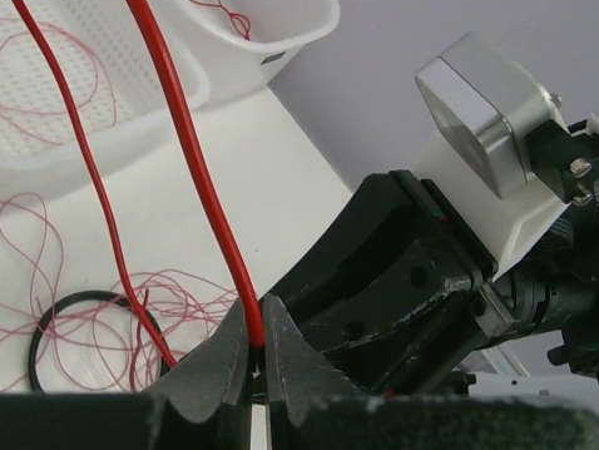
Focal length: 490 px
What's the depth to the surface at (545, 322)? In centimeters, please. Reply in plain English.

Seen from the camera, the surface at (545, 322) lies at a depth of 23.6 centimeters.

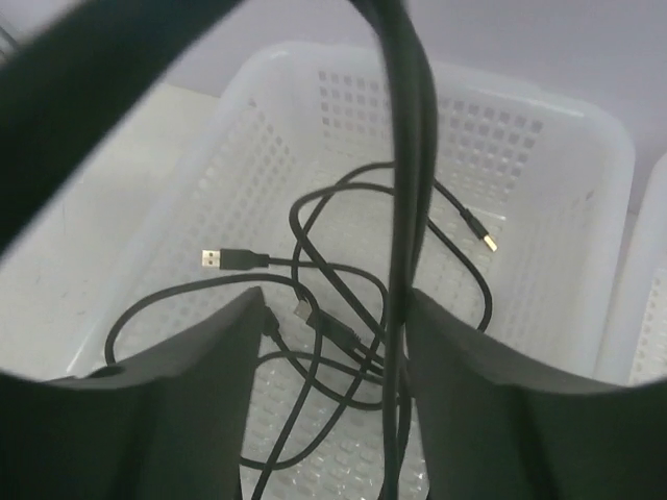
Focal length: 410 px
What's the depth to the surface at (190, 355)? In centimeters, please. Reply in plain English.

Seen from the camera, the surface at (190, 355) lies at a depth of 8.6 centimeters.

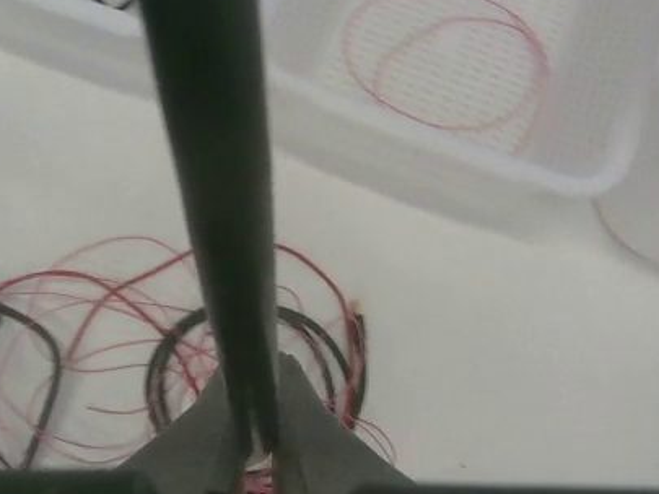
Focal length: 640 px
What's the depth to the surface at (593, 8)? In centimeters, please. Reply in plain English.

Seen from the camera, the surface at (593, 8) lies at a depth of 57.7 centimeters.

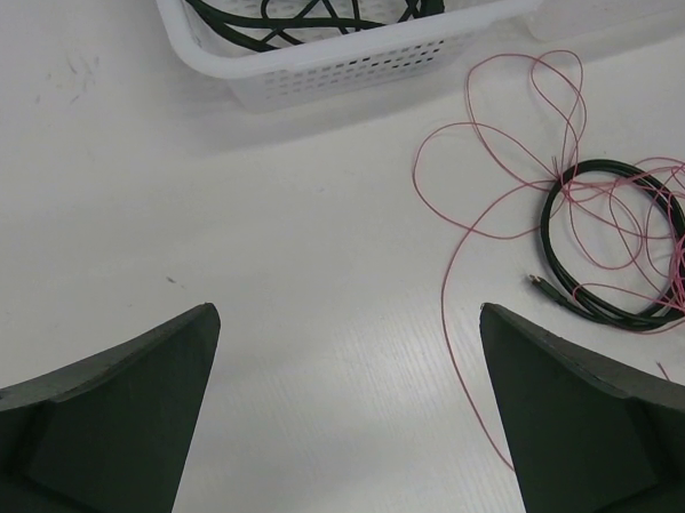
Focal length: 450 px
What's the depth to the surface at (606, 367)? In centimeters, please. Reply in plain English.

Seen from the camera, the surface at (606, 367) lies at a depth of 8.9 centimeters.

